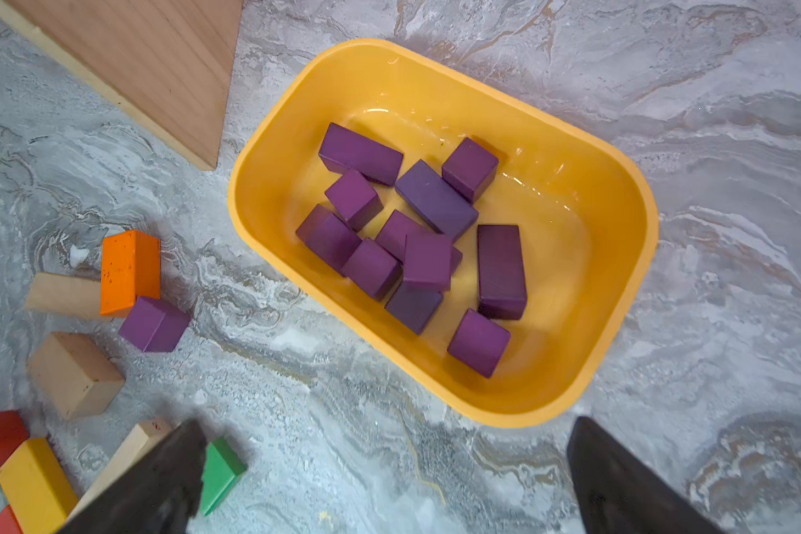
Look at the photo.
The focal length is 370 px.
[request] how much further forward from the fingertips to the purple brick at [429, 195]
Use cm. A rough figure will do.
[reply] 19cm.
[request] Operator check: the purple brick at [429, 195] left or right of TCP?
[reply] Right.
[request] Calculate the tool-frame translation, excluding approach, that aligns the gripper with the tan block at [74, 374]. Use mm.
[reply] 224mm to the left, 120mm down.
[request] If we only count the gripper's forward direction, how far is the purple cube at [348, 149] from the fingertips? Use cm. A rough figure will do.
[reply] 23cm.
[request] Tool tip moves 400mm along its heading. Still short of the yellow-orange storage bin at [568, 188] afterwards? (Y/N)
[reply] N.
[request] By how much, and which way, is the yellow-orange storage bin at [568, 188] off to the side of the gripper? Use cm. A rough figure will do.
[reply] 13cm to the right.
